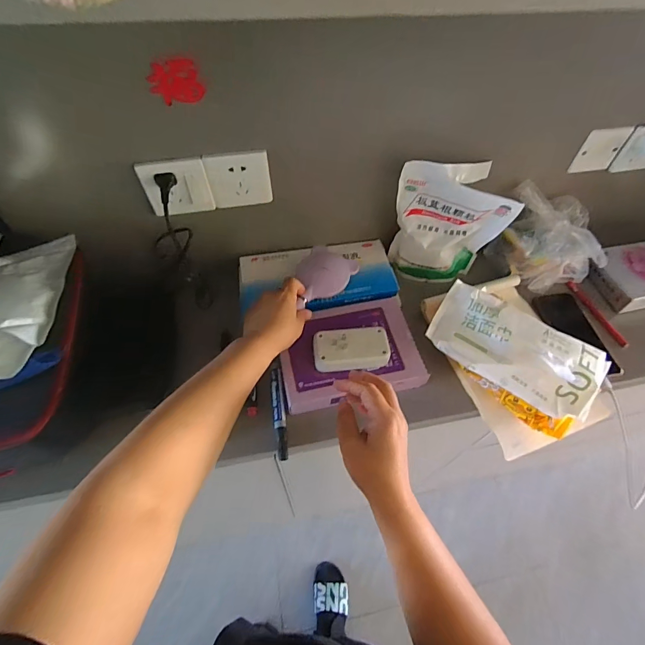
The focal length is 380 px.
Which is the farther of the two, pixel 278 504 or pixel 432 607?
pixel 278 504

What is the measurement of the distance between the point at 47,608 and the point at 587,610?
5.533 ft

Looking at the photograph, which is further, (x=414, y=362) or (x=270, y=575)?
(x=270, y=575)

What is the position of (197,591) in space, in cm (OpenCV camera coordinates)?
(-40.6, 88.1, 132.4)

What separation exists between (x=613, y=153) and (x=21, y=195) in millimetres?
997

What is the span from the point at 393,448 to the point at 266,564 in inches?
49.73

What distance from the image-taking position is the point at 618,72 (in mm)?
664

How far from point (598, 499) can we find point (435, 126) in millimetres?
1436

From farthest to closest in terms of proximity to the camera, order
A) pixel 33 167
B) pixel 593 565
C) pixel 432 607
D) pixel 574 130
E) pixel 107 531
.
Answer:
pixel 593 565, pixel 574 130, pixel 33 167, pixel 432 607, pixel 107 531

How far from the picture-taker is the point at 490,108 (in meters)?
0.731

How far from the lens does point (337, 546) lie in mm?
1393

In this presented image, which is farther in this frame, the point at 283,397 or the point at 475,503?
the point at 475,503

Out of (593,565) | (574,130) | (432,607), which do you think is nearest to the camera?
(432,607)

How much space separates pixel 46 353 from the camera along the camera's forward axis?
43.9 cm

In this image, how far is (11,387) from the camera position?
1.438ft

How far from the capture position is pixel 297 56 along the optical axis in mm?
625

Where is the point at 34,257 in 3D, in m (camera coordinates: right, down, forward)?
(-0.395, -0.092, 0.530)

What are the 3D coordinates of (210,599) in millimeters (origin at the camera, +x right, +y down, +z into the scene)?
(-363, 907, 1324)

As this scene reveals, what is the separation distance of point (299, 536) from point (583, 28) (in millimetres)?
1601

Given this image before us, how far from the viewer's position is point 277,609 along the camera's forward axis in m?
1.331

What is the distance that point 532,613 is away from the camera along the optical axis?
4.373 ft

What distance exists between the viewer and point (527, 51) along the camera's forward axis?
0.654 metres

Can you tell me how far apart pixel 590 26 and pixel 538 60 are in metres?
0.086
